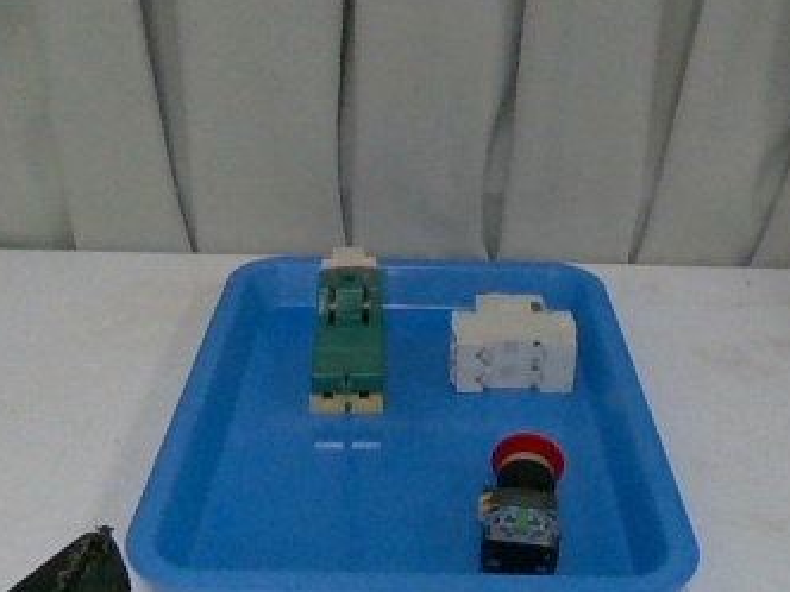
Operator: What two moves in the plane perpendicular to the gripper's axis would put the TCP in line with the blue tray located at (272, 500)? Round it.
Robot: left: 8 centimetres, down: 26 centimetres
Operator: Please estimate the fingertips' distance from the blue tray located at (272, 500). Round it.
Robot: 42 centimetres
